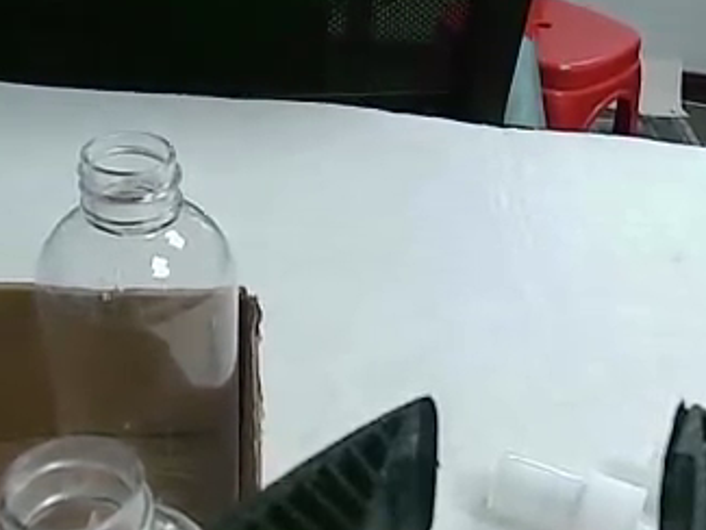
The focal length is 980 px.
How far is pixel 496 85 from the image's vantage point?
717 mm

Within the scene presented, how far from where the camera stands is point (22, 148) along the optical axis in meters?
0.465

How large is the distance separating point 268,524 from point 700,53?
223.2 centimetres

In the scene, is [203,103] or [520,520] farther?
[203,103]

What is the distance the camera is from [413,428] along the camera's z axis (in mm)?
129

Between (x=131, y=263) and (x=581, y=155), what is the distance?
323 mm

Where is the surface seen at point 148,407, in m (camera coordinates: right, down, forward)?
(-0.054, 0.038, 0.274)

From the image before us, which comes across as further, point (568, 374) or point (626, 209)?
point (626, 209)

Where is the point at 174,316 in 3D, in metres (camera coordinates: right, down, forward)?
(-0.043, 0.013, 0.251)

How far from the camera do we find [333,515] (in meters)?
0.110

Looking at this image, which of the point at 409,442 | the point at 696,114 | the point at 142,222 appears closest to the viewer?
the point at 409,442

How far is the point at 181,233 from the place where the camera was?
248 millimetres

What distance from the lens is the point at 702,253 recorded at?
1.458ft

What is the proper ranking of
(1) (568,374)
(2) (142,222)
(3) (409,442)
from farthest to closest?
1. (1) (568,374)
2. (2) (142,222)
3. (3) (409,442)

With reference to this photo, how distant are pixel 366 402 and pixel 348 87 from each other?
405 millimetres

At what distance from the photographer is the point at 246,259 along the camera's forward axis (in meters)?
0.406

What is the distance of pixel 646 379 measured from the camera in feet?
1.205

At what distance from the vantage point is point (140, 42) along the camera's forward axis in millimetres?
686

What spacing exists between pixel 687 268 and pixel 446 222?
0.370 ft

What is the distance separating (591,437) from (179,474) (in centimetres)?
14.0

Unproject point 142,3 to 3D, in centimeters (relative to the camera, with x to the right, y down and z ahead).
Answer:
(-13.4, -16.9, 66.8)

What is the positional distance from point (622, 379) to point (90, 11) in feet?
1.500

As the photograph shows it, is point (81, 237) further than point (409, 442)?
Yes
